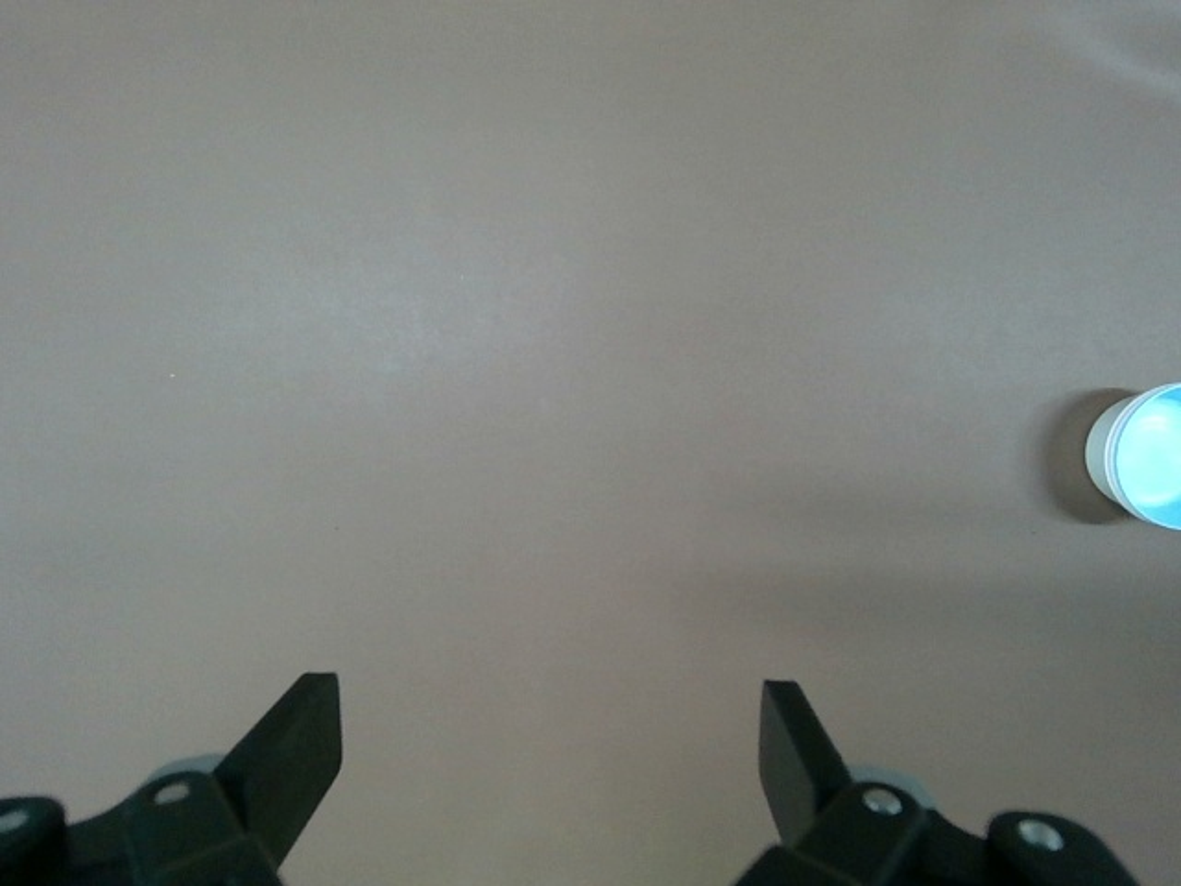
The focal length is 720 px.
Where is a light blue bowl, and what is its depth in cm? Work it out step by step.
Location: (1133, 443)
Edge pixels: (1133, 397), (1133, 514)
Apparent span = 514 - 397 = 117 px
True span ≈ 9.5 cm
Depth = focal length · true span / apparent span = 720 · 9.5 / 117 = 58.5 cm
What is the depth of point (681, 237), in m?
0.628
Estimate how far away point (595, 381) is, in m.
0.640
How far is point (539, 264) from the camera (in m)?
0.635
